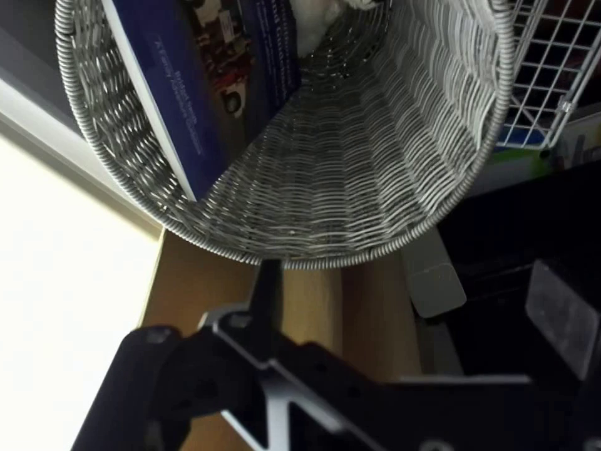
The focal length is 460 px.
(1) does the camera sit more than 4 cm from the surface at 137,381
Reply YES or NO.
Solution: YES
(2) Estimate depth: the surface at 238,381. Answer in centimetres. Number only.
Solution: 11.7
(3) Would the surface at 178,381 be more than 15 cm from the camera in this shot? Reply YES or NO.
Solution: NO
(4) dist the surface at 300,407 to the surface at 28,169, in centimetres? Number only.
Solution: 67.0
(5) I need to know if the surface at 179,357 is closer than 23 cm to the camera. Reply YES or NO.
Solution: YES
